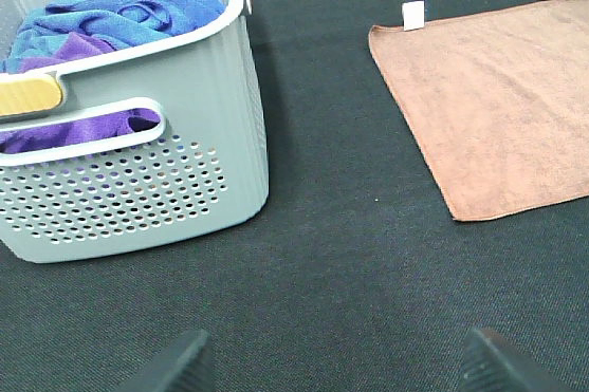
What's the horizontal offset of the grey basket seen at [188, 182] from the tool tip in this view?
Answer: My estimate is 11.1 cm left.
How far off is the grey basket seen at [188, 182] from whoever took this picture?
Answer: Somewhere near 40.9 cm.
